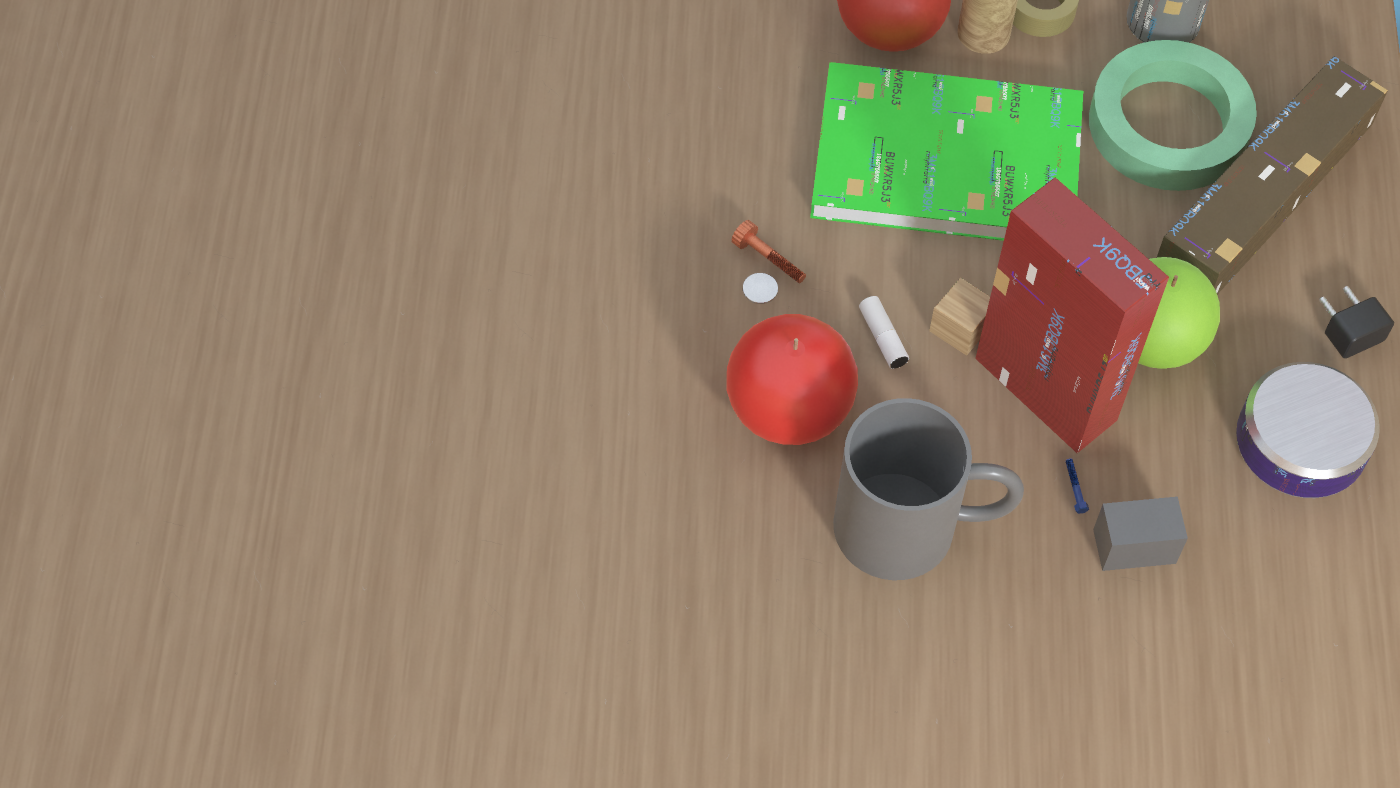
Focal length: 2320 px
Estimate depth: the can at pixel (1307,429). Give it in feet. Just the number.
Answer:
4.8
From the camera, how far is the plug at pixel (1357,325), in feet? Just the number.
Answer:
5.0
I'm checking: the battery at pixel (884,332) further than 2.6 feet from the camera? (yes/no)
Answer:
Yes.
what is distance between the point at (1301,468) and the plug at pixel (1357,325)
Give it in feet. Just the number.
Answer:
0.4
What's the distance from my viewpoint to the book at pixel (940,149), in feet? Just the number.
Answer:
5.2
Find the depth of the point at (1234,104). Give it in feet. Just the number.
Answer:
5.3
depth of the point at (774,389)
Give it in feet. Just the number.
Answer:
4.7
